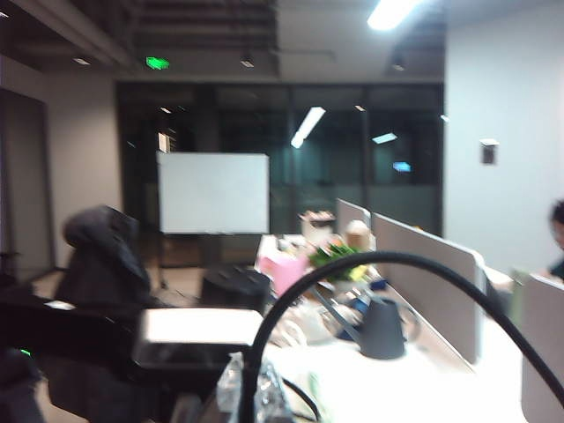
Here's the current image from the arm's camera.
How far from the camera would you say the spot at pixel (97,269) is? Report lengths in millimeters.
approx. 1374 millimeters

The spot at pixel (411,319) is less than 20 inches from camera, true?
no

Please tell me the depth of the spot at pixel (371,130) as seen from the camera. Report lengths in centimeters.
approx. 434.5 centimeters

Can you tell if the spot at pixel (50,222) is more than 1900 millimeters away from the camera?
yes

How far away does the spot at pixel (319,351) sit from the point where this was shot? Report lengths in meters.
approx. 1.044 meters

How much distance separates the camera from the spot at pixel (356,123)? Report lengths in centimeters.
approx. 433.8 centimeters

